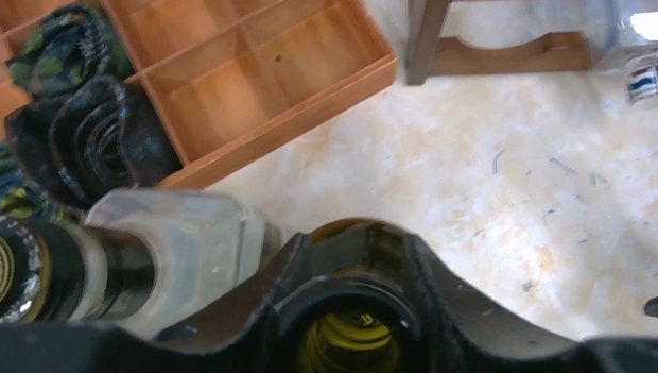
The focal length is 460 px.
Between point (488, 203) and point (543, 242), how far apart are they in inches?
2.09

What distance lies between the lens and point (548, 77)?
1.235ft

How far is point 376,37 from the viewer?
1.147 feet

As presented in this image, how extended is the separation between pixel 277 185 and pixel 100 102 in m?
0.14

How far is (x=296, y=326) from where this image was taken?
8.7 centimetres

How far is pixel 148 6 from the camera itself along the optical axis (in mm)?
410

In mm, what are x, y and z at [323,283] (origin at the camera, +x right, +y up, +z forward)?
(-1, -19, 89)

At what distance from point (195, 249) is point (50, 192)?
205mm

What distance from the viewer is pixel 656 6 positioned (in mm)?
287

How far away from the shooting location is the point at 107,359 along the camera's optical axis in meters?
0.03

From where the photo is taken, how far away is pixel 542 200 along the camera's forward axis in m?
0.36

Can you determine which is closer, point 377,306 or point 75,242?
point 377,306

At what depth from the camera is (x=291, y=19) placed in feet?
1.27

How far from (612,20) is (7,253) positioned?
354 millimetres

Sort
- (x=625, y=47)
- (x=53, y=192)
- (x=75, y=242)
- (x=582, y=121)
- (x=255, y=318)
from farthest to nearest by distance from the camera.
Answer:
(x=582, y=121) > (x=53, y=192) > (x=625, y=47) > (x=75, y=242) > (x=255, y=318)

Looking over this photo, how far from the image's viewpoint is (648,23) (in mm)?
288

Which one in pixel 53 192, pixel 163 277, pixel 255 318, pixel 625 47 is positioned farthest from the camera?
pixel 53 192

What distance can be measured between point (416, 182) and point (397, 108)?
64 millimetres

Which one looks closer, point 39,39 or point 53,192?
point 53,192

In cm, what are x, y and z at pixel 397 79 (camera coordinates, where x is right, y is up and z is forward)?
(5.9, 9.1, 38.7)

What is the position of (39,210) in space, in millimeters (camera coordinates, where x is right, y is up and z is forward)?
(-213, -18, 349)

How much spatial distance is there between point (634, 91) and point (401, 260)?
0.895 feet

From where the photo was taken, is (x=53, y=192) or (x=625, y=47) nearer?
(x=625, y=47)
